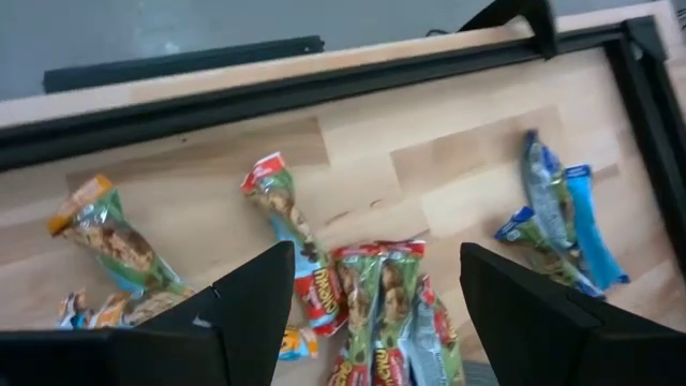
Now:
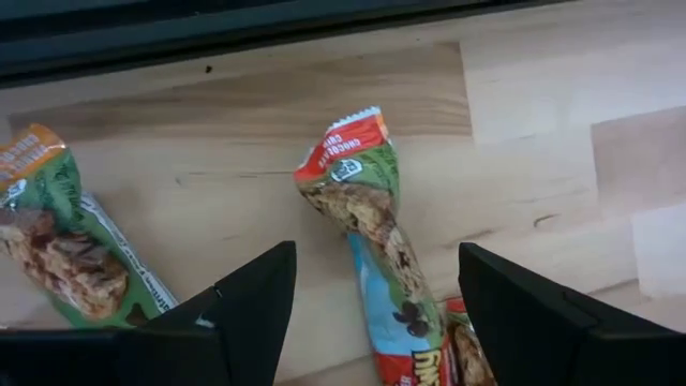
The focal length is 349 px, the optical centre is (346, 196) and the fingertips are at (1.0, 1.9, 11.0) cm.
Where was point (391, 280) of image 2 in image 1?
[296, 232]
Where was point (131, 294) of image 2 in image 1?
[155, 261]
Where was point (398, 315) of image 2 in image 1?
[302, 252]
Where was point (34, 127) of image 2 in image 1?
[94, 176]
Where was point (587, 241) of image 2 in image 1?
[400, 212]
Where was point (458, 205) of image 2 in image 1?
[328, 199]
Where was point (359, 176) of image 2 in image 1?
[273, 184]
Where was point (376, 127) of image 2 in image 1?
[279, 161]
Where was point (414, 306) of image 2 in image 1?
[309, 244]
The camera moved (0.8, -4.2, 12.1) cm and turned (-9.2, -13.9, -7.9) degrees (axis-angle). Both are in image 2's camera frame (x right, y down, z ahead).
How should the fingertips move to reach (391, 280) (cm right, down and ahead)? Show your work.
Same point in image 1: (296, 232)
Lens distortion: small
Corrected for the turn = (296, 232) rotated by (9.2, 13.9, 7.9) degrees = (380, 174)
Parallax in y = 174 - 280 = -106 px
Pixels from centre = 174 - 196 = -22 px
Depth = (focal length * move down - pixels from centre * move ahead) / parallax = (349 * (-4.2) - (-22) * 12.1) / (-106) = (-1465.8 - (-266.2)) / (-106) = -1199.6 / (-106) = 11.3 cm
Right of the camera = (x - centre x) * depth / focal length = (391 - 346) * 11.3 / 349 = 1.5 cm
Down from the camera = (y - centre y) * depth / focal length = (280 - 196) * 11.3 / 349 = 2.7 cm
Offset = (right, down, depth) - fingertips = (1.5, 2.7, 11.3) - (1.0, 1.9, 11.0) = (0.5, 0.8, 0.3) cm
If I closed now, would that point be between the fingertips? yes
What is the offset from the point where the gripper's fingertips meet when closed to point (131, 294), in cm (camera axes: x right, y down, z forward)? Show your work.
Same point in image 1: (155, 261)
Lens distortion: small
Corrected for the turn = (155, 261) rotated by (9.2, 13.9, 7.9) degrees = (253, 182)
Parallax in x = 253 - 131 = 122 px
Pixels from centre = 253 - 346 = -93 px
Depth = (focal length * move right - pixels from centre * move ahead) / parallax = (349 * 0.8 - (-93) * 12.1) / 122 = (279.2 - (-1125.3)) / 122 = 1404.5 / 122 = 11.5 cm
Right of the camera = (x - centre x) * depth / focal length = (131 - 346) * 11.5 / 349 = -7.1 cm
Down from the camera = (y - centre y) * depth / focal length = (294 - 196) * 11.5 / 349 = 3.2 cm
Offset = (right, down, depth) - fingertips = (-7.1, 3.2, 11.5) - (1.0, 1.9, 11.0) = (-8.1, 1.3, 0.5) cm
If I closed now, would that point be between the fingertips? no
